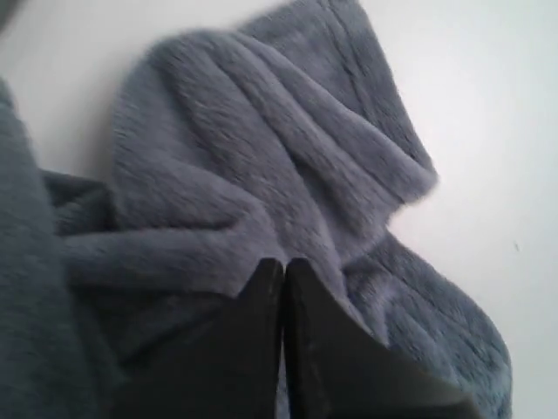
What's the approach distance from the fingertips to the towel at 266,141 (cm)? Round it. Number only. 8
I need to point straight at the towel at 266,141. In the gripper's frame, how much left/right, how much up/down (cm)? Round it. left by 1, up by 3
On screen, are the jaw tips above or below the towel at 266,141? below
